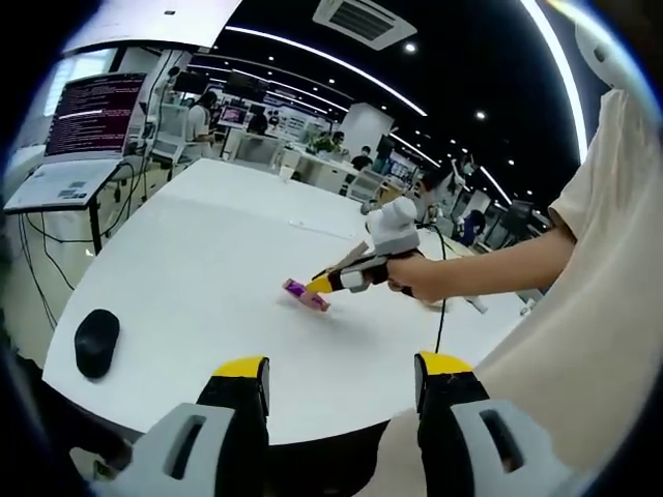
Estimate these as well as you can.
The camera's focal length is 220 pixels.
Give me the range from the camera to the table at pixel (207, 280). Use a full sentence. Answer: The depth of the table at pixel (207, 280) is 334 mm.
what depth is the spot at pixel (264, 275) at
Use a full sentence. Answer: The spot at pixel (264, 275) appears at a camera distance of 415 mm.
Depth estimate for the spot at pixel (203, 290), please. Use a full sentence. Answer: The spot at pixel (203, 290) has a depth from the camera of 311 mm.
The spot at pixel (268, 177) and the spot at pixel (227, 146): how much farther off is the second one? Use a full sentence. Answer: The spot at pixel (227, 146) is farther from the camera than the spot at pixel (268, 177) by 1421 mm.
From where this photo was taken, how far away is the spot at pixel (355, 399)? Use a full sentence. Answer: Measured from the camera, the spot at pixel (355, 399) is 266 mm away.
